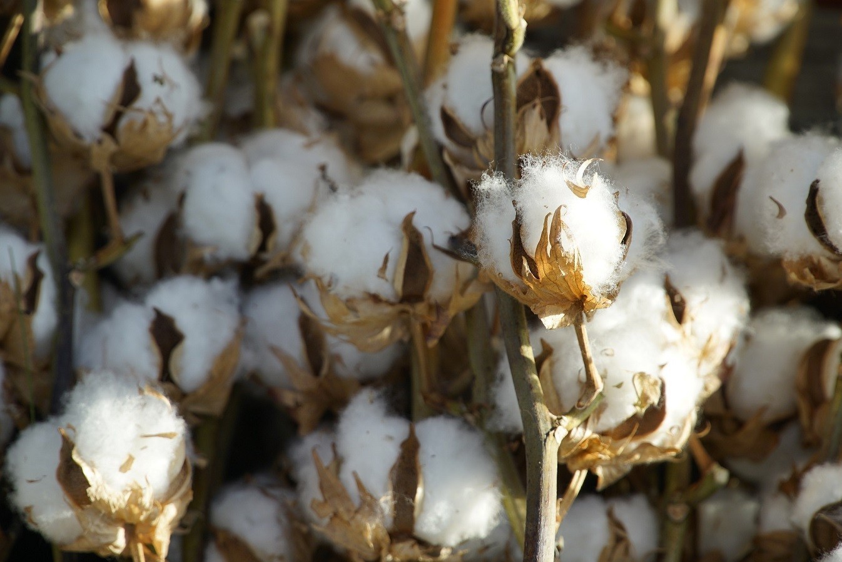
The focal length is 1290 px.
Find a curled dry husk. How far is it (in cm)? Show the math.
Location: (397, 314)
Opposite edges: (321, 325), (475, 279)
Apparent size = sqrt((475 - 321)^2 + (325 - 279)^2) = 161 px
Real size: about 5.1 cm
Distance = focal length * real size / apparent size = 1290 * 5.1 / 161 = 40.9 cm
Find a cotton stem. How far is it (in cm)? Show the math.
Location: (588, 365)
Opposite edges: (580, 313), (591, 403)
Apparent size = sqrt((591 - 580)^2 + (403 - 313)^2) = 91 px
Real size: about 2.7 cm
Distance = focal length * real size / apparent size = 1290 * 2.7 / 91 = 38.3 cm
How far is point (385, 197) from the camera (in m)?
0.415
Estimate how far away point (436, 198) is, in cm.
41.4
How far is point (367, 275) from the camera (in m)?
0.403
